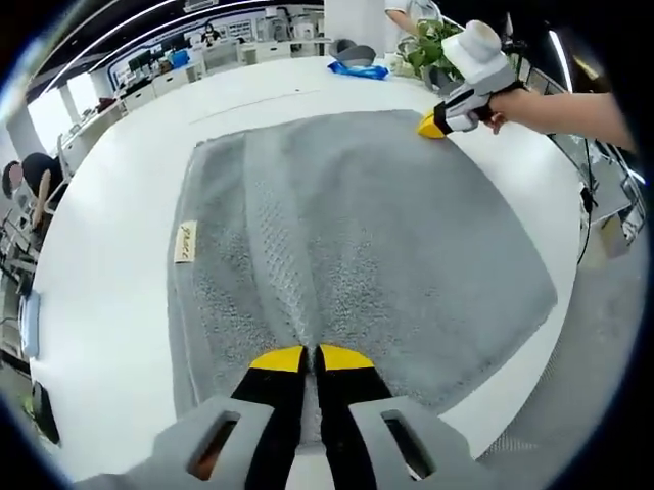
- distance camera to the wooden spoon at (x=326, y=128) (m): not in this picture
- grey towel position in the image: (x=346, y=225)
